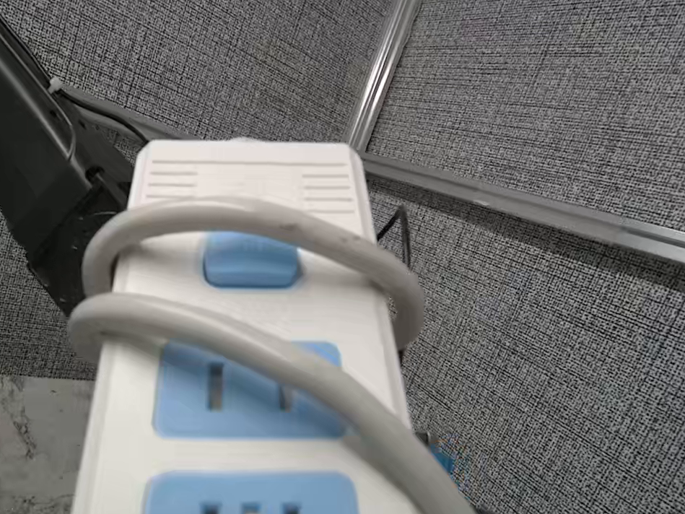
Q1. Is pixel [22, 311] farther from the camera than the blue button at [250, 260], or is it the other way around? Answer in a sentence.
A1. In terms of distance to the camera, between pixel [22, 311] and the blue button at [250, 260] the larger belongs to pixel [22, 311].

Q2. the depth at pixel [673, 112]? Answer in a sentence.
A2. Pixel [673, 112] lies at roughly 654 millimetres from the camera.

Q3. How far from the camera would you say pixel [308, 359] is? Answer in a sentence.
A3. Along the camera's viewing axis, pixel [308, 359] is 85 millimetres out.

Q4. i need the depth for pixel [667, 27]
Answer in a sentence.
A4. The depth at pixel [667, 27] is 682 millimetres.

